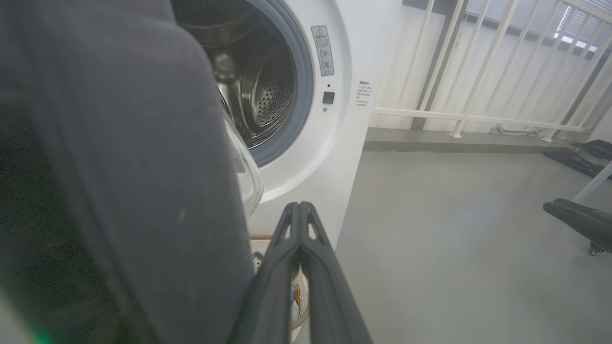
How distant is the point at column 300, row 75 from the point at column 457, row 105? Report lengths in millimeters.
They're about 1552 mm apart.
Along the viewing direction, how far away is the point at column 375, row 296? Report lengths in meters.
0.60 m.
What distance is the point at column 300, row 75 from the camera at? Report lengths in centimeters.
I'd say 42 cm.
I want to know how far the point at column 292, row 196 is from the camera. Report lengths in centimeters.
Maybe 53 cm.
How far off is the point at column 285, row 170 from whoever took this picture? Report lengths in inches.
The depth is 20 in.
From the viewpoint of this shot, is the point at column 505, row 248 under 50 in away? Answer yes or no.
Yes
